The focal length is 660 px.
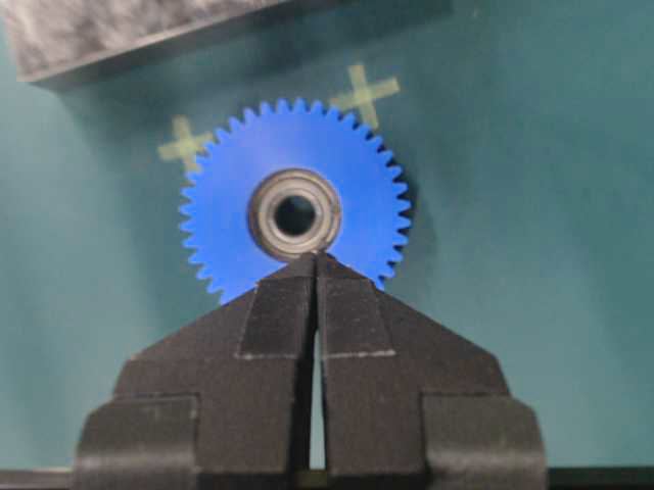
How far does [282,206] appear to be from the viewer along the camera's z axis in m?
0.250

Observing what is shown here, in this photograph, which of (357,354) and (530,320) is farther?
(530,320)

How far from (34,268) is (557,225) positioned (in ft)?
0.680

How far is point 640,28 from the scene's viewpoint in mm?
244

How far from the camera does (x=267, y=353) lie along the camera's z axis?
0.093 metres

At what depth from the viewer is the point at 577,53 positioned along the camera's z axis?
0.247m

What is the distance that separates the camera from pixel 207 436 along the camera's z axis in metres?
0.078

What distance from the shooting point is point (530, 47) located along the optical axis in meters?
0.248

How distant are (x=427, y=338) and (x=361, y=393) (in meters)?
0.018

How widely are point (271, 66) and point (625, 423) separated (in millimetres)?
193

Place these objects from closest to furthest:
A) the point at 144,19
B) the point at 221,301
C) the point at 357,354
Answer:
1. the point at 357,354
2. the point at 144,19
3. the point at 221,301

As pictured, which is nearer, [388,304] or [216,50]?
[388,304]

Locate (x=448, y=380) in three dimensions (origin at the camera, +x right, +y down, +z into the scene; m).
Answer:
(0.016, 0.016, 0.084)

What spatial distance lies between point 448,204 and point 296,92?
0.072m

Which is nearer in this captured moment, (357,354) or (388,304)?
(357,354)

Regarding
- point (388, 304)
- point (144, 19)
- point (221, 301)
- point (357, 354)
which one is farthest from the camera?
point (221, 301)

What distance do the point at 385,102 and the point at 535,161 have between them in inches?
2.40

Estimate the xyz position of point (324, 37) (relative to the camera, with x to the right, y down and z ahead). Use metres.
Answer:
(0.001, -0.083, 0.254)

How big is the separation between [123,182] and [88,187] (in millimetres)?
14

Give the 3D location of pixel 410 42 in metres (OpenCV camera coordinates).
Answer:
(0.033, -0.081, 0.252)

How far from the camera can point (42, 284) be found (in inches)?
10.62

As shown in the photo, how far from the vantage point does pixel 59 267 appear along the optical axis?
269mm

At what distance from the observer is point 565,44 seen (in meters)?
0.247
